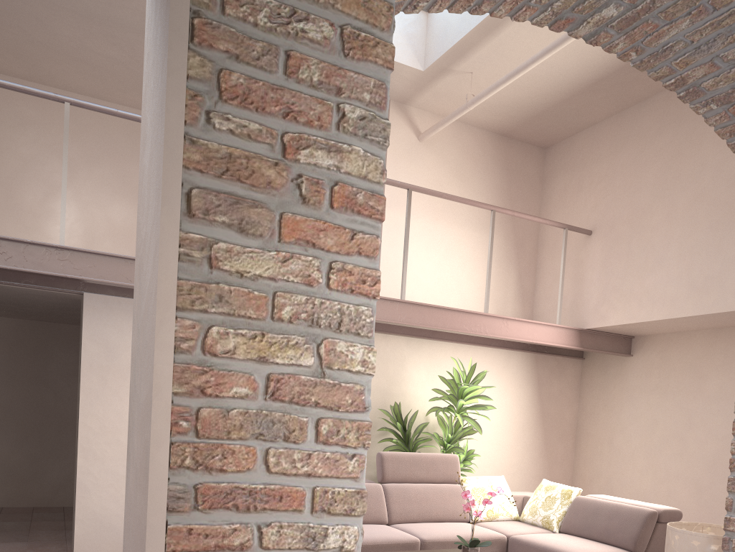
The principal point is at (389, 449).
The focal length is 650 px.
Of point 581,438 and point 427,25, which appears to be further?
point 581,438

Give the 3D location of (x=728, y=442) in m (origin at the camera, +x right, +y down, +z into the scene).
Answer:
(3.04, -0.07, 5.82)

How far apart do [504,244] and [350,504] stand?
619 centimetres

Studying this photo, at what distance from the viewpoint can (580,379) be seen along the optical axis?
748 centimetres

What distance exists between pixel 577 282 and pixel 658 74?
4.56 m

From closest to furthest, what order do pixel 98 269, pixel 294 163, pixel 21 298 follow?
pixel 294 163 → pixel 98 269 → pixel 21 298

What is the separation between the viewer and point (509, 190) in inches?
273

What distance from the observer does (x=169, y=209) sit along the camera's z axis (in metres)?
1.17

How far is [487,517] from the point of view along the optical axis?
5.57m

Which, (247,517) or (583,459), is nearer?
(247,517)

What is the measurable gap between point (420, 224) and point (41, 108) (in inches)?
153

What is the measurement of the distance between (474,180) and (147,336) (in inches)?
243

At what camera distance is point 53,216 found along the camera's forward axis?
21.3ft

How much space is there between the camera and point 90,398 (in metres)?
4.97

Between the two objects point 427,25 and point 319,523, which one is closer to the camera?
point 319,523

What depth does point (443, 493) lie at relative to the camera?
5.50 metres

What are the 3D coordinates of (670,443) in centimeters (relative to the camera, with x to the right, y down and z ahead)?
(275, -7, 637)

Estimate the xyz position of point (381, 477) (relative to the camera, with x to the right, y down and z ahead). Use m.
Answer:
(-0.07, 0.23, 5.33)

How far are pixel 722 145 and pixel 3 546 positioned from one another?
662cm

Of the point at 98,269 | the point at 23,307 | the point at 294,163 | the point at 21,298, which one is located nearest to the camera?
the point at 294,163

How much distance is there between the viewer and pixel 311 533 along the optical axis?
135 cm

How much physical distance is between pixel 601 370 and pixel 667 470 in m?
1.39

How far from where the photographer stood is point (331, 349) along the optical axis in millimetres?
1337
